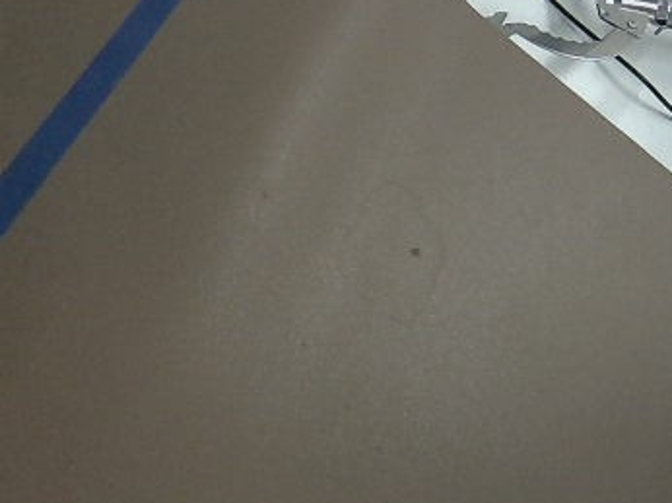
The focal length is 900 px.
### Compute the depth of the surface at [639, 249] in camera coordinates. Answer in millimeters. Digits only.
380

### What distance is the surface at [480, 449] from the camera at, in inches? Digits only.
12.4

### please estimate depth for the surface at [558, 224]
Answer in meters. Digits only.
0.361

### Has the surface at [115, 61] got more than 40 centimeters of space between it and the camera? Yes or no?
No.

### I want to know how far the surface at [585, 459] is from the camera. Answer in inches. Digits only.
13.2

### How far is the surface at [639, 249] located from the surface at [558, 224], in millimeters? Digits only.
46

